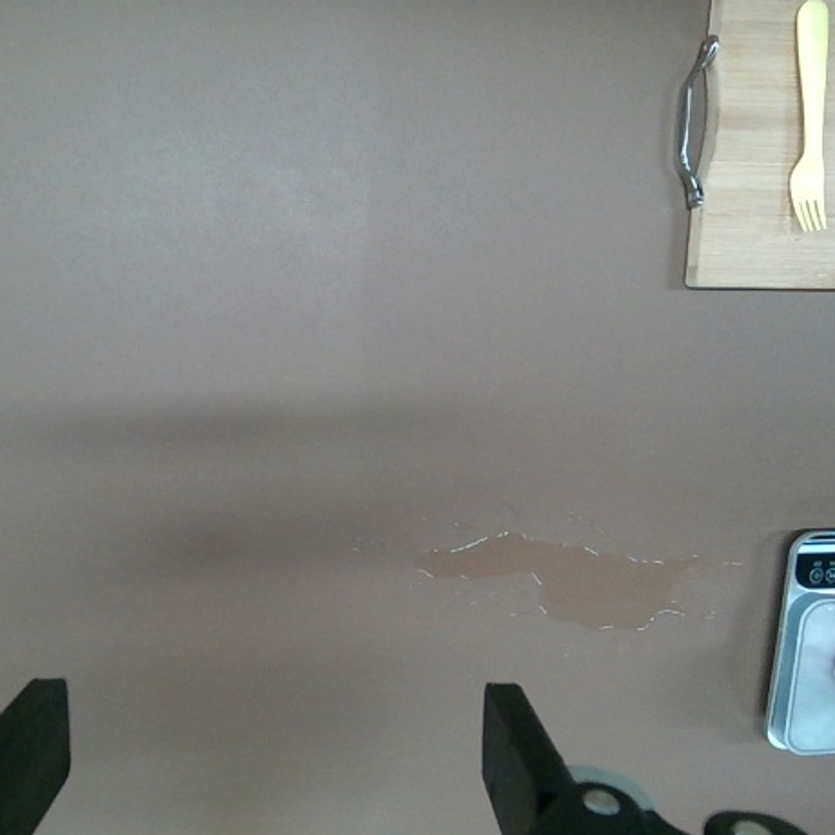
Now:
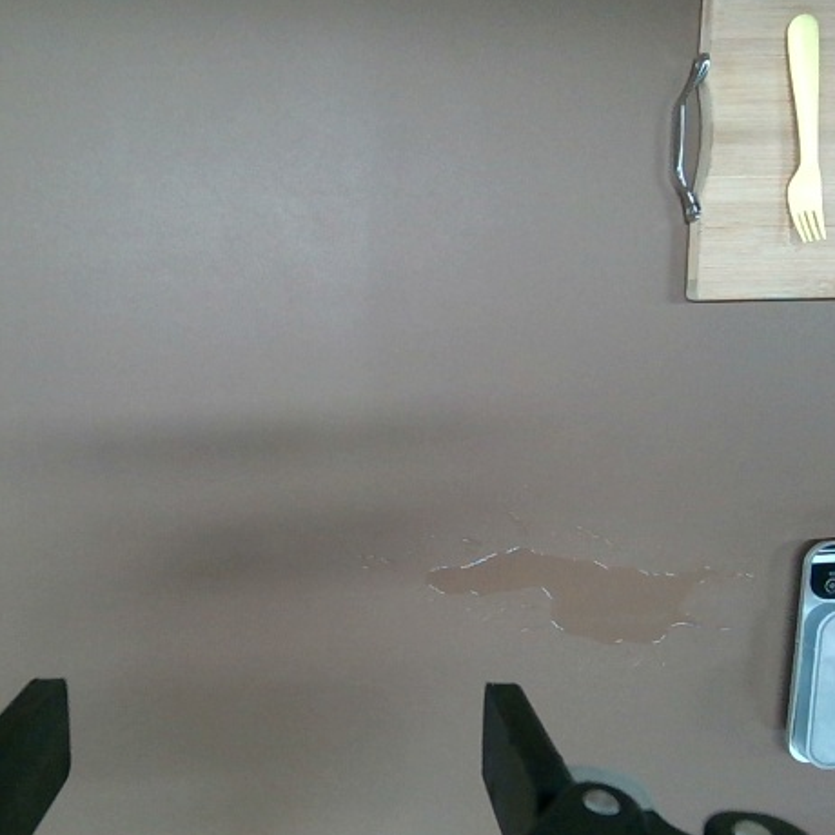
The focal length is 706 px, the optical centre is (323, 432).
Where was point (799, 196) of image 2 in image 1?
[801, 185]
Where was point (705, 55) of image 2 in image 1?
[714, 37]
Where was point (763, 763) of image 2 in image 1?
[742, 750]
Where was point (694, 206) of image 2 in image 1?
[697, 191]
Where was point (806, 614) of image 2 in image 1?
[790, 603]
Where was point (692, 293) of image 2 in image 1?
[691, 280]
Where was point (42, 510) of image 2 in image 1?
[25, 485]
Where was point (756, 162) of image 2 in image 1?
[760, 149]
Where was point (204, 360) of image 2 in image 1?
[196, 334]
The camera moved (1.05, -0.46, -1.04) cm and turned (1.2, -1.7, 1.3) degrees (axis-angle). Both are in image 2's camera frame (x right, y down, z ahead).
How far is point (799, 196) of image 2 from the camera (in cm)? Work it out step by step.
Same point in image 1: (801, 185)
Lens distortion: small
With the camera's turn undone = (801, 185) rotated by (-1.2, 1.7, -1.3) degrees = (823, 185)
Disparity in x = 823 - 799 = 24 px
Pixels from centre = 823 - 323 = 500 px
Depth = (focal length * move right - pixels from centre * move ahead) / disparity = (706 * 1.05 - 500 * (-1.04)) / 24 = (741.3 - (-520)) / 24 = 1261.3 / 24 = 52.6 cm
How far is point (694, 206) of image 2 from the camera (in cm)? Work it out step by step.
Same point in image 1: (697, 191)
Lens distortion: small
With the camera's turn undone = (697, 191) rotated by (-1.2, 1.7, -1.3) degrees = (716, 195)
Disparity in x = 716 - 694 = 22 px
Pixels from centre = 716 - 323 = 393 px
Depth = (focal length * move right - pixels from centre * move ahead) / disparity = (706 * 1.05 - 393 * (-1.04)) / 22 = (741.3 - (-408.72)) / 22 = 1150.02 / 22 = 52.3 cm
